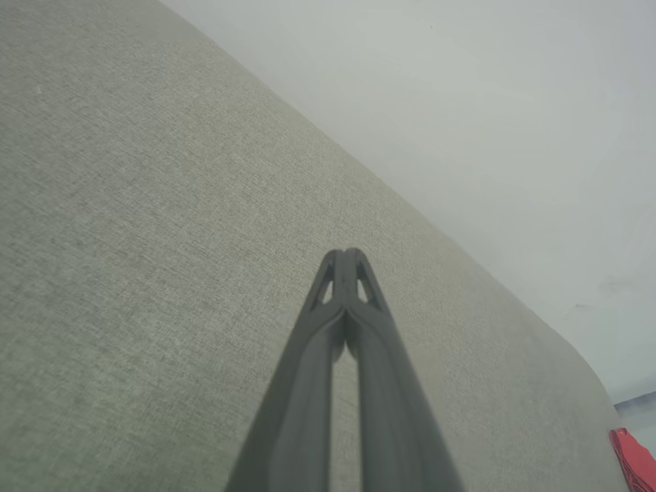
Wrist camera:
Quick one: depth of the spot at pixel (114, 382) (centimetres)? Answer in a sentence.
The camera sees the spot at pixel (114, 382) at a depth of 15.3 centimetres.
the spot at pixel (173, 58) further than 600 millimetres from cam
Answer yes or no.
no
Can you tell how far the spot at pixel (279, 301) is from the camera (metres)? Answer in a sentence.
In camera coordinates, the spot at pixel (279, 301) has a depth of 0.222 metres.
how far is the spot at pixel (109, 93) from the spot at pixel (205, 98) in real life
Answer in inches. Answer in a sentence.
The direct distance between the spot at pixel (205, 98) and the spot at pixel (109, 93) works out to 3.2 inches.
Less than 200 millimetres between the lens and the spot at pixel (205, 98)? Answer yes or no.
no
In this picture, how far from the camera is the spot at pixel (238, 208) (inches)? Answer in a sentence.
The camera sees the spot at pixel (238, 208) at a depth of 9.7 inches.
